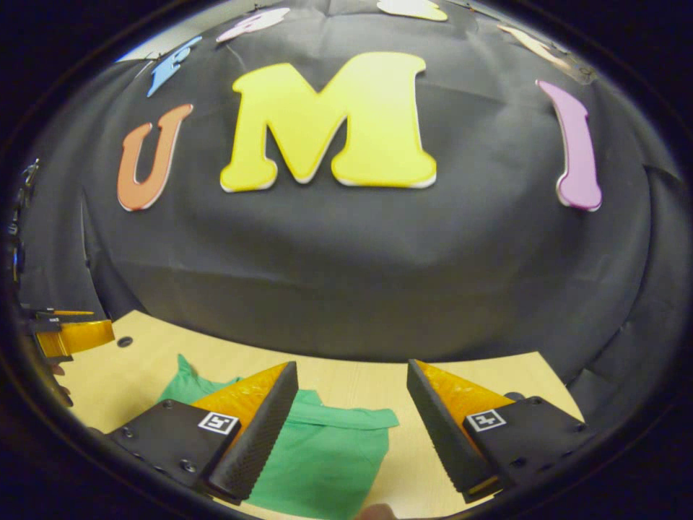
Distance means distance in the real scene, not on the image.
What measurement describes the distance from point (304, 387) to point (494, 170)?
0.502 meters

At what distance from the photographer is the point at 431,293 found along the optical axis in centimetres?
34.6

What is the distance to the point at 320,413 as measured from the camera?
0.276 metres

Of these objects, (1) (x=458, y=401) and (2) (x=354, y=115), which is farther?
(2) (x=354, y=115)

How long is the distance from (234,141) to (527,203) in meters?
0.495

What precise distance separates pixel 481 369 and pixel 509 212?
13.28 inches

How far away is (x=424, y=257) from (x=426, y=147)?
0.606 feet

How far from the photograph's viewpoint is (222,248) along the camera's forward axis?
37.6 cm

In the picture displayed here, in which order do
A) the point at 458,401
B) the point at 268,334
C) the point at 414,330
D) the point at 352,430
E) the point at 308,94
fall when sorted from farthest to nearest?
the point at 268,334 → the point at 414,330 → the point at 308,94 → the point at 352,430 → the point at 458,401

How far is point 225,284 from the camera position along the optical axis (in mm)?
397

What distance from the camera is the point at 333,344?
413 millimetres

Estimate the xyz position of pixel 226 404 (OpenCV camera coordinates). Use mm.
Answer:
(-55, 74, 75)

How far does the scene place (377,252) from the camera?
338 mm

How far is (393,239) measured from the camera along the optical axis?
12.95 inches

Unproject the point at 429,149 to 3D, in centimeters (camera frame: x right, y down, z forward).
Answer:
(11.8, -18.1, 28.2)

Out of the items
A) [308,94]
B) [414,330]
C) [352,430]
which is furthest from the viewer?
[414,330]

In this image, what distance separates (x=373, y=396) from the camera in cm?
31.8

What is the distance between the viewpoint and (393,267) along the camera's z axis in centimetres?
34.1

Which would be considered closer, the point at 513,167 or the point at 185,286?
the point at 513,167

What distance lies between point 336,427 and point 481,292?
328 mm

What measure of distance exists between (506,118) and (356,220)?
12.73 inches

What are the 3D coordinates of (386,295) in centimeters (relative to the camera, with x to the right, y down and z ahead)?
(6.3, 6.3, 35.8)

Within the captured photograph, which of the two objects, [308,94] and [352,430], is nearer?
[352,430]
